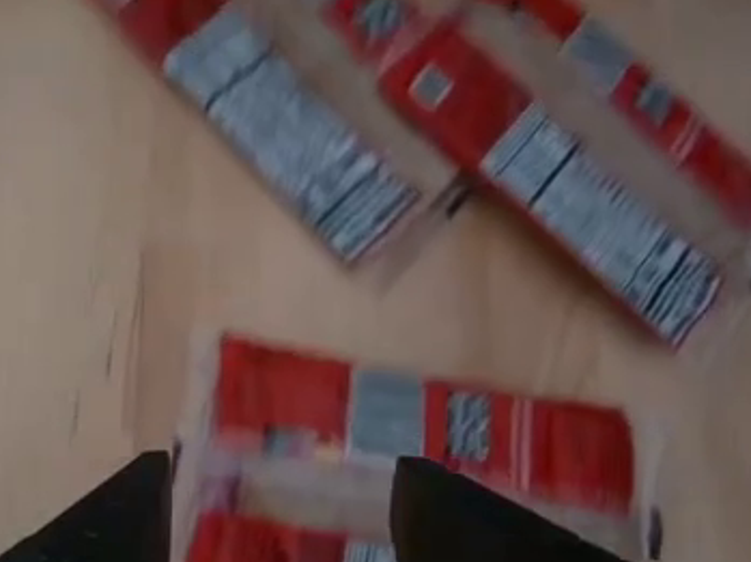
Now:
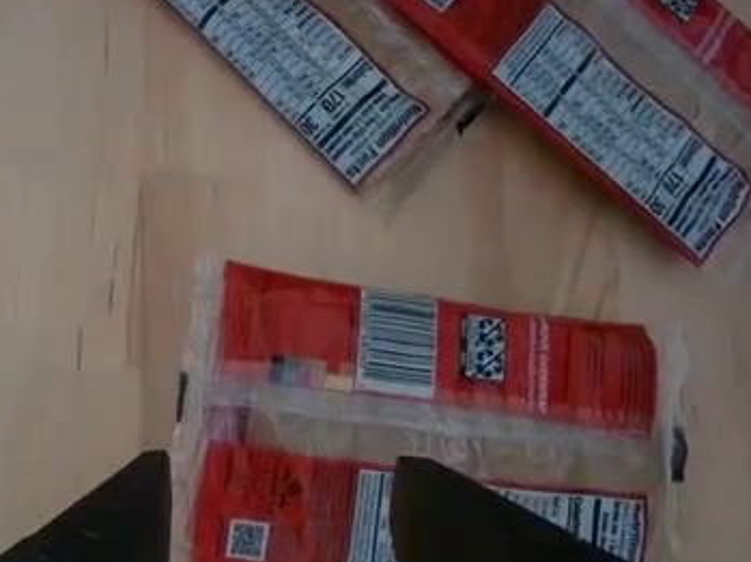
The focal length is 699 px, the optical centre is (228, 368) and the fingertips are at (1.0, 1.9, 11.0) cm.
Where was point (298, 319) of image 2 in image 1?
[290, 391]
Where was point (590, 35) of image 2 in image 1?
[571, 132]
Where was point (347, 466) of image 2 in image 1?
[334, 539]
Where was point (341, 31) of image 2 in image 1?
[338, 117]
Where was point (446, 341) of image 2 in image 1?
[433, 417]
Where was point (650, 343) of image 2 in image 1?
[627, 425]
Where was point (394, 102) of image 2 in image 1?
[387, 185]
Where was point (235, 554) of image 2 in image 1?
out of view
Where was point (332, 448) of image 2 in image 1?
[320, 520]
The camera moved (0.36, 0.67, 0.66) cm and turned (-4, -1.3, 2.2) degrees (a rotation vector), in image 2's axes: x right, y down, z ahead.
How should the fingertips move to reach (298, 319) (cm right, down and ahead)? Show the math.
In image 1: (290, 391)
Lens distortion: small
With the camera's turn undone = (290, 391) rotated by (4, 1.3, -2.2) degrees = (306, 339)
Disparity in y = 339 − 319 = 20 px
Pixels from centre = 339 − 368 = -29 px
Depth = (focal length × move down − pixels from centre × move ahead) / disparity = (699 × 0.67 − (-29) × 0.66) / 20 = (468.33 − (-19.14)) / 20 = 487.47 / 20 = 24.4 cm
Right of the camera = (x − centre x) × depth / focal length = (298 − 228) × 24.4 / 699 = 2.4 cm
Down from the camera = (y − centre y) × depth / focal length = (319 − 368) × 24.4 / 699 = -1.7 cm
Offset = (right, down, depth) − fingertips = (2.4, -1.7, 24.4) − (1.0, 1.9, 11.0) = (1.4, -3.6, 13.4) cm
Would the fingertips close on that exact spot? no
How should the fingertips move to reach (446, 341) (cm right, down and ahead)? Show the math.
In image 1: (433, 417)
Lens distortion: small
With the camera's turn undone = (433, 417) rotated by (4, 1.3, -2.2) degrees = (451, 360)
Disparity in y = 360 − 341 = 19 px
Pixels from centre = 360 − 368 = -8 px
Depth = (focal length × move down − pixels from centre × move ahead) / disparity = (699 × 0.67 − (-8) × 0.66) / 19 = (468.33 − (-5.28)) / 19 = 473.61 / 19 = 24.9 cm
Right of the camera = (x − centre x) × depth / focal length = (446 − 228) × 24.9 / 699 = 7.8 cm
Down from the camera = (y − centre y) × depth / focal length = (341 − 368) × 24.9 / 699 = -1.0 cm
Offset = (right, down, depth) − fingertips = (7.8, -1.0, 24.9) − (1.0, 1.9, 11.0) = (6.8, -2.9, 13.9) cm
Would the fingertips close on that exact spot? no
